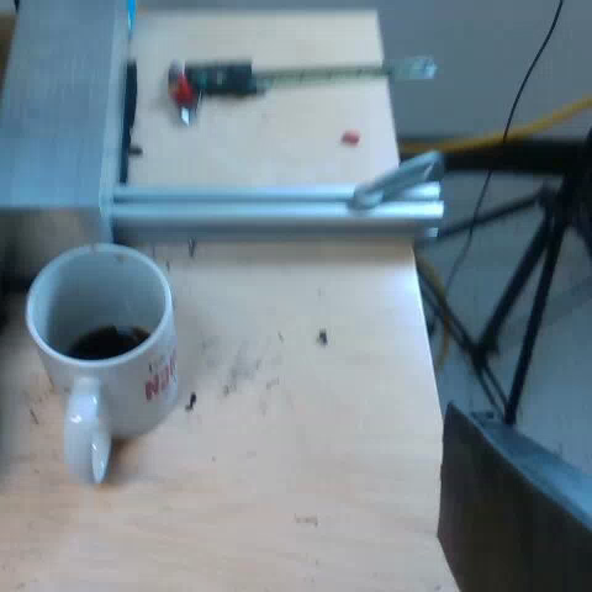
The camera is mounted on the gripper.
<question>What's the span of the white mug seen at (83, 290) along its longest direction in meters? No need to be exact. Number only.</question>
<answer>0.12</answer>
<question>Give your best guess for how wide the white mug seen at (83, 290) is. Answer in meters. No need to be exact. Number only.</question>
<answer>0.08</answer>
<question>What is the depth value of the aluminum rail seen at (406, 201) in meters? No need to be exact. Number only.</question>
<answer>0.55</answer>
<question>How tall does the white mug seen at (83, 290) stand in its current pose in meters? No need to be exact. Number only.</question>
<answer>0.09</answer>
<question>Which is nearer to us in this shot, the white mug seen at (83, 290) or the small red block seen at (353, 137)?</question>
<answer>white mug</answer>
